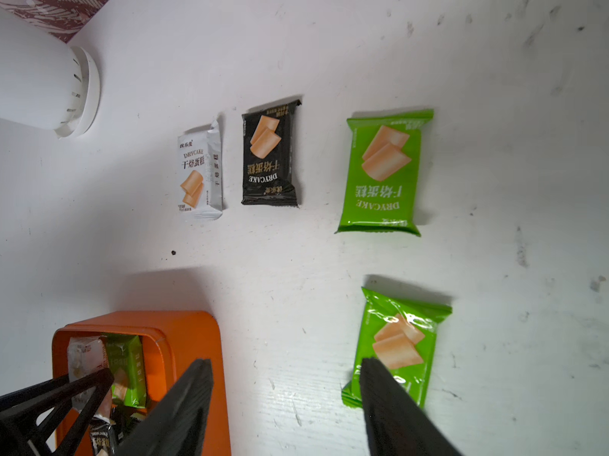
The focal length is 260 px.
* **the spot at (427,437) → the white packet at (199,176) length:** 23.1 centimetres.
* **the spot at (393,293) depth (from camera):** 18.2 centimetres.
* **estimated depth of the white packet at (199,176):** 23.3 centimetres.
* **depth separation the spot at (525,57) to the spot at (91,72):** 15.2 centimetres.
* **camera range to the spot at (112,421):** 24.9 centimetres.
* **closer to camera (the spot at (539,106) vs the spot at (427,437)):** The spot at (427,437).
